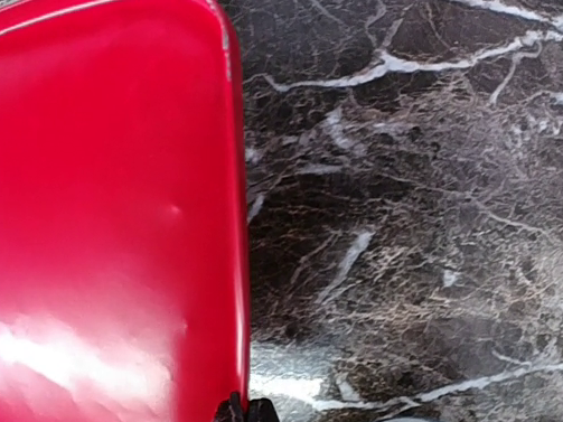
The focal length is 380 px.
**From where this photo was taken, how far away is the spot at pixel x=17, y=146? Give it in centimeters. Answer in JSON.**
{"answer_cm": 12.4}

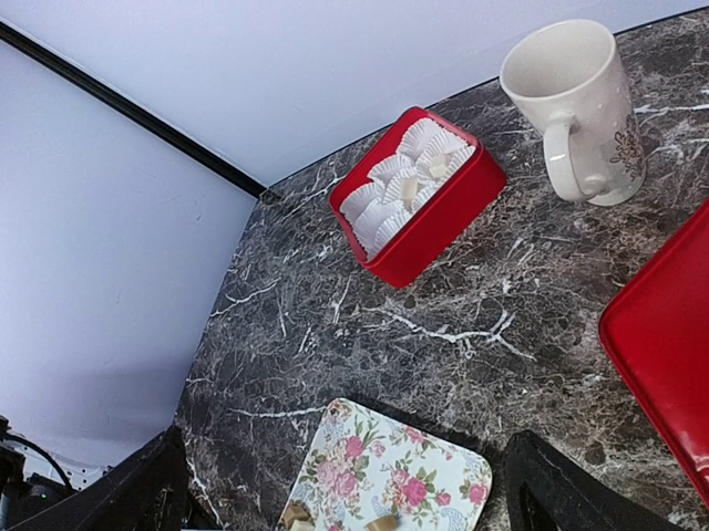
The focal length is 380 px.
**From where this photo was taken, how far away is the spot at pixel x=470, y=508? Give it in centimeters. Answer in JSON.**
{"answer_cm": 24.5}

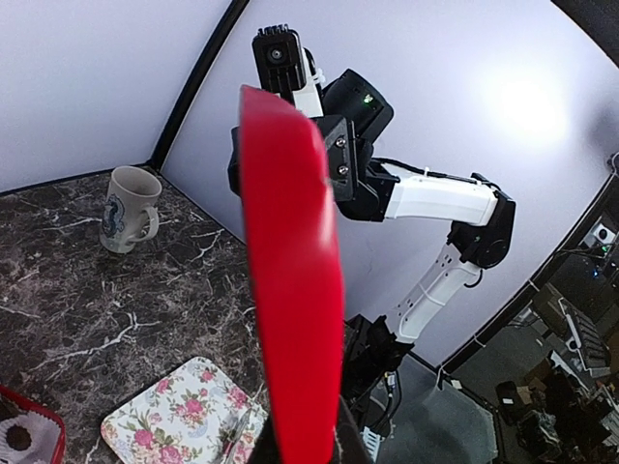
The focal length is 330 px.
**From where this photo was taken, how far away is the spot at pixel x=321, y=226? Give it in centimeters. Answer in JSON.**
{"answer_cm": 5.2}

